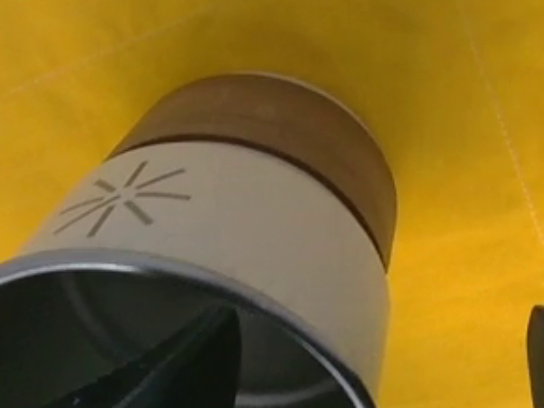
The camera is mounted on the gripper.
The distance between the lens and the surface at <191, 143> is 14 cm.
Looking at the surface at <86, 4> and the surface at <326, 174>, the camera sits closer to the surface at <326, 174>.
The surface at <229, 277> and the surface at <273, 79> differ in depth, and the closer of them is the surface at <229, 277>.
